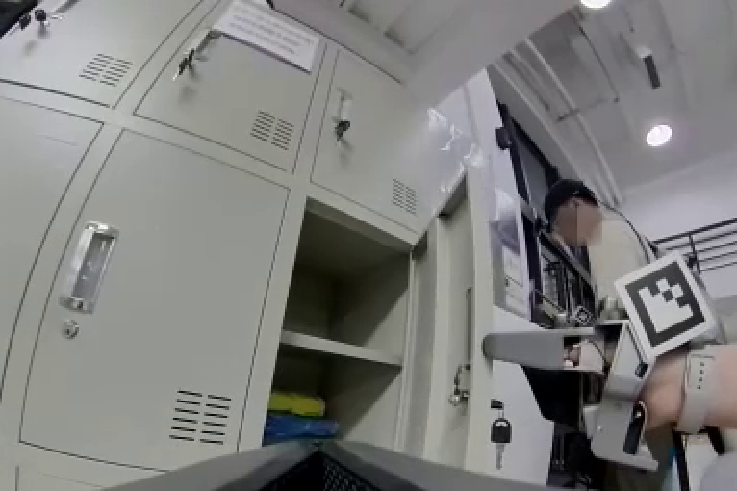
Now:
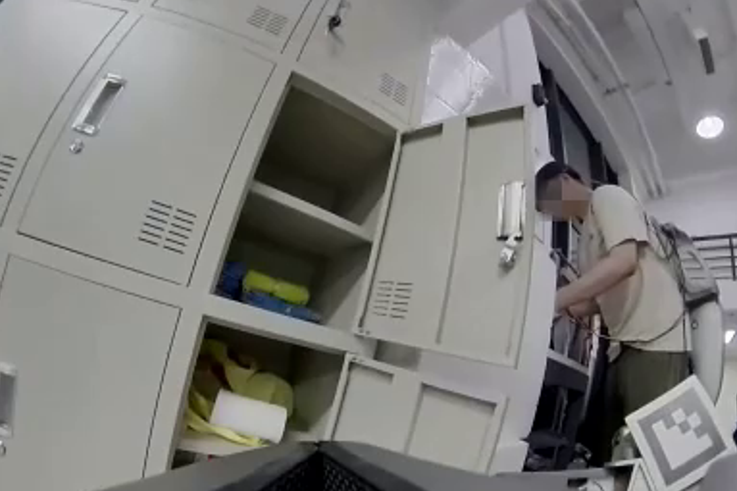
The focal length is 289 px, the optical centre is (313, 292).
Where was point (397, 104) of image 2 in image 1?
[409, 215]
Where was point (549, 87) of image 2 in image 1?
[507, 124]
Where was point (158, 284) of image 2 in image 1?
hidden
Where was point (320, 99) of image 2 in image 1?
[335, 220]
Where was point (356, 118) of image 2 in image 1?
[372, 236]
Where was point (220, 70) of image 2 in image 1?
[229, 205]
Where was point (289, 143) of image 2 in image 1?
hidden
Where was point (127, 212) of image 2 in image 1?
[152, 408]
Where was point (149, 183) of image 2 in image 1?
[170, 369]
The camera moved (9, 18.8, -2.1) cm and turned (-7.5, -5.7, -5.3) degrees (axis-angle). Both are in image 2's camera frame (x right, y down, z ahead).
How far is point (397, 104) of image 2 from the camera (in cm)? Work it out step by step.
Same point in image 1: (409, 215)
Lens distortion: too large to triangulate
Estimated depth ≈ 54.0 cm
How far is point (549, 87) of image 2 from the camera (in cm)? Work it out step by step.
Same point in image 1: (507, 124)
Lens distortion: too large to triangulate
Estimated depth ≈ 235.2 cm
